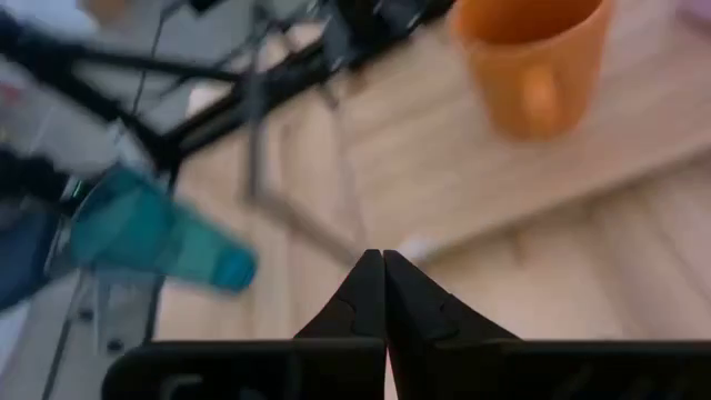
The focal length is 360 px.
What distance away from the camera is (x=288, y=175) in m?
0.452

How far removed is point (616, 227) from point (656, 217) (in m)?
0.025

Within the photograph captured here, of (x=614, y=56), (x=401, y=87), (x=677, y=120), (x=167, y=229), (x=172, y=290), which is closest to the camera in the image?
(x=677, y=120)

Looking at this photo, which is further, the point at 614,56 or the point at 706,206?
the point at 614,56

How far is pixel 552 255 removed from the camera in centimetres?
26.9

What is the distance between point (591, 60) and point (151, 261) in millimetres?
356

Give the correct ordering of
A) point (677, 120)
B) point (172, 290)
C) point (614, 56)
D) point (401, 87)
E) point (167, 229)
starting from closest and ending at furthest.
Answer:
point (677, 120) → point (614, 56) → point (167, 229) → point (401, 87) → point (172, 290)

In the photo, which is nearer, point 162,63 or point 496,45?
point 496,45

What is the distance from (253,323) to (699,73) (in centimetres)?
41.4

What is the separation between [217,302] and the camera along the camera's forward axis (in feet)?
1.336

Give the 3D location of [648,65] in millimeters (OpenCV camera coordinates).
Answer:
(212, -100, 256)

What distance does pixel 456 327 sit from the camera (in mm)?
63

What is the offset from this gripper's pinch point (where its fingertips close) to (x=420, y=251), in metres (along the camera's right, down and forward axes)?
(0.041, 0.018, 0.163)

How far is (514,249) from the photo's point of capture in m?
0.284

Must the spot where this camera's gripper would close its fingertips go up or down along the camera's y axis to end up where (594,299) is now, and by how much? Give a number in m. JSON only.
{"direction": "down", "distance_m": 0.047}

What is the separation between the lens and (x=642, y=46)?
10.45 inches

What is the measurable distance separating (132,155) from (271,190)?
0.213 metres

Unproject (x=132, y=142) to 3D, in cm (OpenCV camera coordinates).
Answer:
(-30.5, -8.5, 49.6)

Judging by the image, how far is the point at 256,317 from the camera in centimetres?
37.2

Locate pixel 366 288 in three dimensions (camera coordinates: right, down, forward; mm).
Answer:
(3, 18, 79)

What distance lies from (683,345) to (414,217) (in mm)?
252

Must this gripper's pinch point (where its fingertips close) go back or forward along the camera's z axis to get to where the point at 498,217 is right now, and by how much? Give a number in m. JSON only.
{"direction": "forward", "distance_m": 0.148}

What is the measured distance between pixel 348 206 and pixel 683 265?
0.240 m

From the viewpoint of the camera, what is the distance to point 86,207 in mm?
329

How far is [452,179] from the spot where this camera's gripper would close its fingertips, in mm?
196

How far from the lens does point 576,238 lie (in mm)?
267

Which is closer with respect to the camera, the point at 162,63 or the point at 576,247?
the point at 576,247
